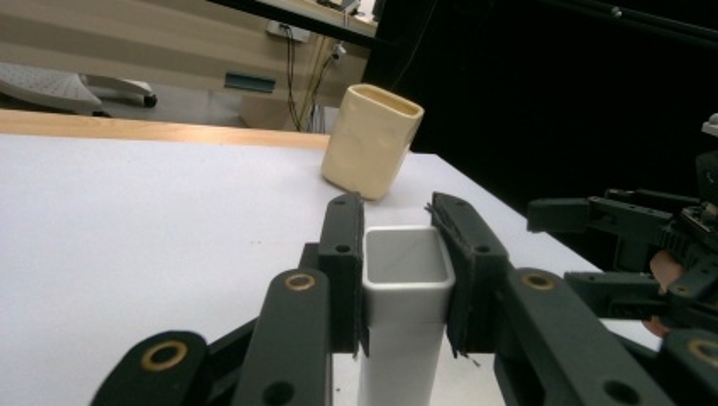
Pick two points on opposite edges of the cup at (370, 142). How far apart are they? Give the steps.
Physical size: about 8.3 cm
Endpoints: (334, 125), (403, 157)
Size in the image = sqrt((403 - 334)^2 + (157 - 125)^2) = 76 px
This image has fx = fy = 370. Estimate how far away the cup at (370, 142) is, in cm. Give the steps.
Distance from the camera = focal length * physical size / size in the image = 370 * 8.3 / 76 = 40.4 cm
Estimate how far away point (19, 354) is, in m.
0.172
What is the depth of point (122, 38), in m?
1.179
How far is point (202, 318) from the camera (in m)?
0.222
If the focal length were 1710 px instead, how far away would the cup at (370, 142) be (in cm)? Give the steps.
Distance from the camera = focal length * physical size / size in the image = 1710 * 8.3 / 76 = 186.8 cm
